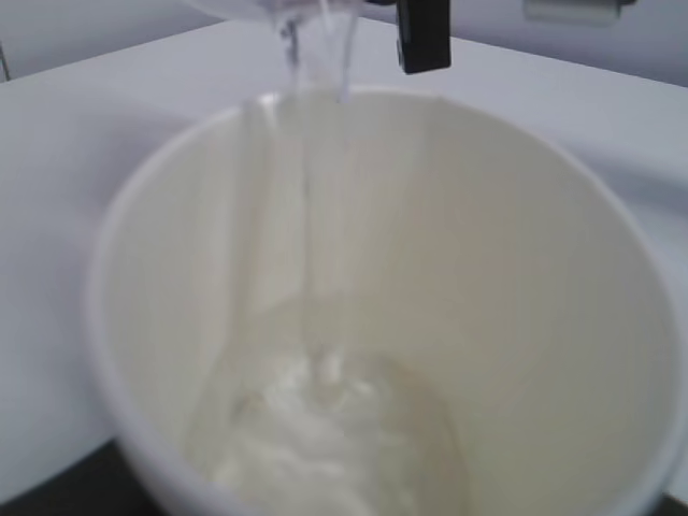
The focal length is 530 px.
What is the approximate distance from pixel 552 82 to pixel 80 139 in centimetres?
42.5

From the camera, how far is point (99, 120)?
34.9cm

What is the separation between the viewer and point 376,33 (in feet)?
2.05

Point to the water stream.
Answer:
(318,63)

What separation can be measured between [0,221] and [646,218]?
33.9 cm

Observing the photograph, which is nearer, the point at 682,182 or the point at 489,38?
the point at 682,182

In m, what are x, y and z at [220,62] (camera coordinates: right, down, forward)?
(-0.110, -0.158, 0.474)

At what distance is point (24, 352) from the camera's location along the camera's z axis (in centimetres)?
18.7

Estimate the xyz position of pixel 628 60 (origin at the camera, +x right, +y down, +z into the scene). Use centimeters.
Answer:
(31.0, -19.6, 58.1)

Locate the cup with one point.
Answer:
[517,269]

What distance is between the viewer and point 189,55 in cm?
48.3

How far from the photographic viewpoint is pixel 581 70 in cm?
56.7

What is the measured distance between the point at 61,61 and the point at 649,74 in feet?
1.90

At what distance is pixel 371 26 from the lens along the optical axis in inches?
25.72

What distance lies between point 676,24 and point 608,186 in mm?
326

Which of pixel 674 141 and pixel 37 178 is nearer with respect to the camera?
pixel 37 178

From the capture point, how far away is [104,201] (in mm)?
270

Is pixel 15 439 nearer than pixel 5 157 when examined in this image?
Yes

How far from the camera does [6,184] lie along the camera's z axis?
27.5 centimetres
